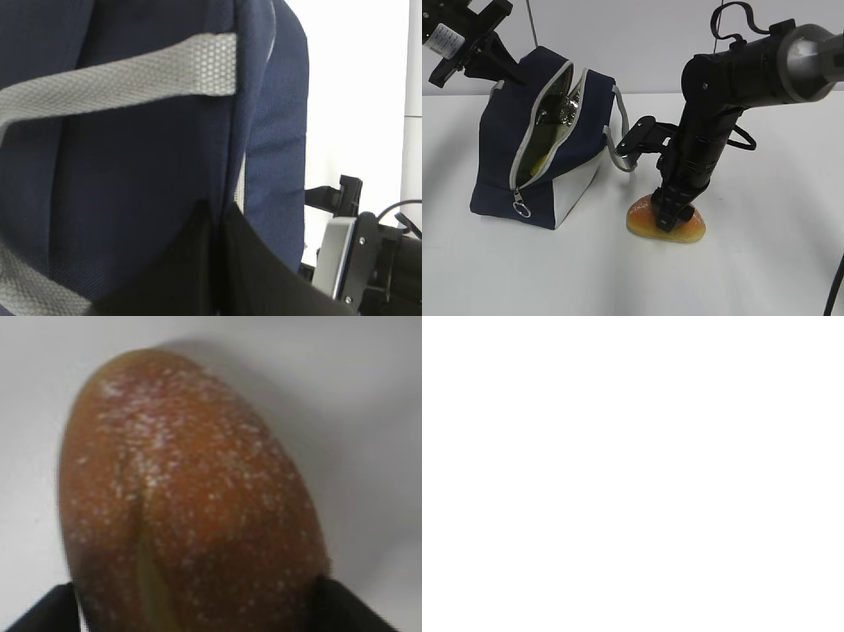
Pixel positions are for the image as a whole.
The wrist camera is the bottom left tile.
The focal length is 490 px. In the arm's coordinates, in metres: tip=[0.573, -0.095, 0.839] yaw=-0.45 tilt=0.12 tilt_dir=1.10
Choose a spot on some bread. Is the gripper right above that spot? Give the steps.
Bread: at (191, 541)
Where the gripper would land: (192, 616)
Gap right in the image ≈ -0.001 m
Gap up in the image ≈ 0.024 m
Image right, in the arm's axes = (cos(yaw), sin(yaw)) = (cos(-0.45), sin(-0.45)) = (0.900, -0.435)
Image up, in the arm's axes = (-sin(yaw), cos(yaw)) = (0.435, 0.900)
Move = gap right × image right + gap up × image up = -0.001 × (0.900, -0.435) + 0.024 × (0.435, 0.900) = (0.010, 0.022) m
Target = tip + move = (0.573, -0.095) + (0.010, 0.022) = (0.583, -0.073) m
Length of the move = √(0.010² + 0.022²) = 0.024 m
Lined up (within 0.02 m)? 0.024 ≥ 0.02, so no
